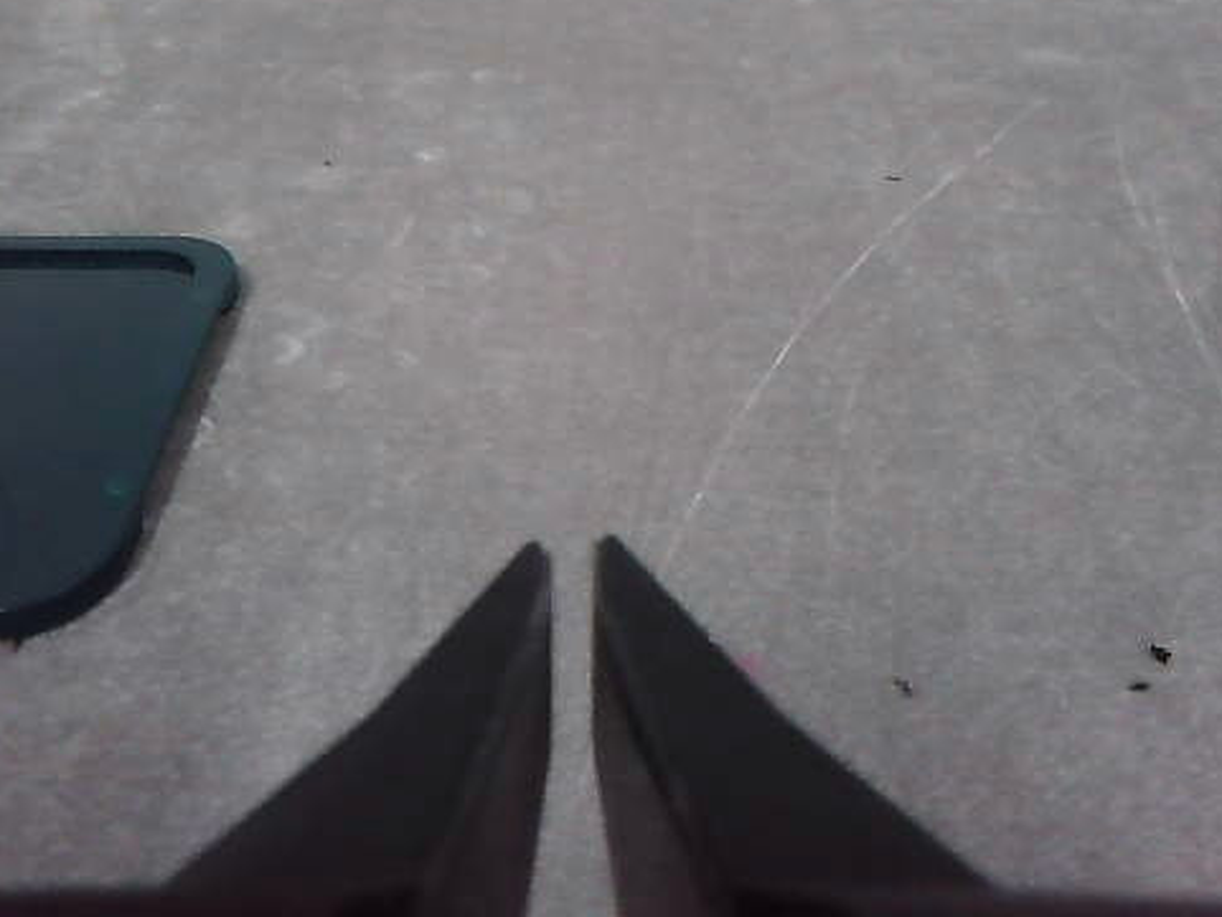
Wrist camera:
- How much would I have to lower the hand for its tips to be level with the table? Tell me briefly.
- I'd estimate 4.5 inches.
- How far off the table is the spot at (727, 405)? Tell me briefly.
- Its height is 0.0 inches.
